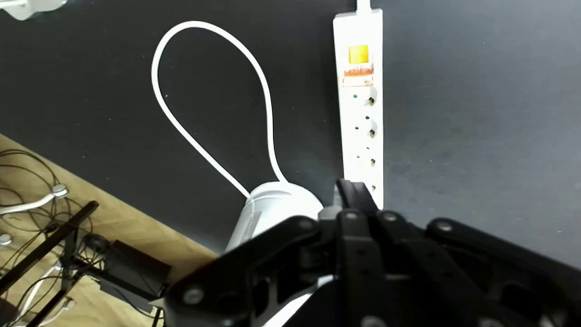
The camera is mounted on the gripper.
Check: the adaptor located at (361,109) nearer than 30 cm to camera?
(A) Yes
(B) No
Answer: (B)
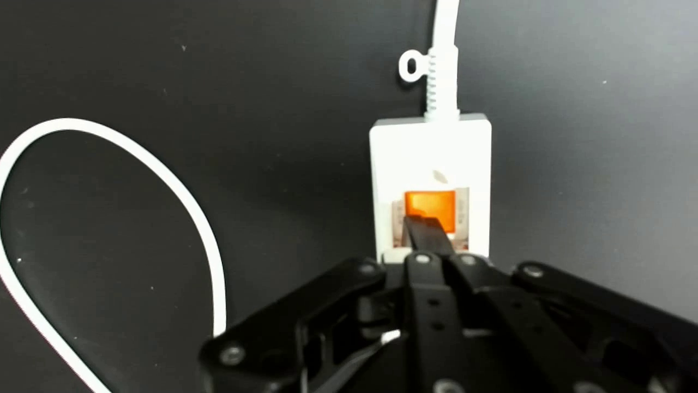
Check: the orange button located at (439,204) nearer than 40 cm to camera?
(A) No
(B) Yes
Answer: (B)
